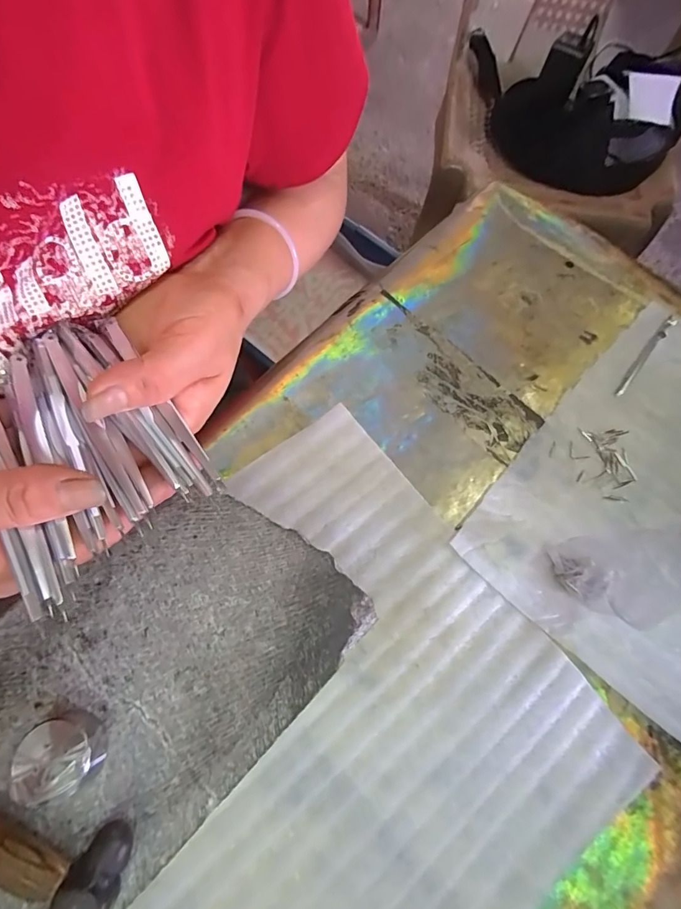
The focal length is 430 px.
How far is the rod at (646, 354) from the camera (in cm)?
37.2
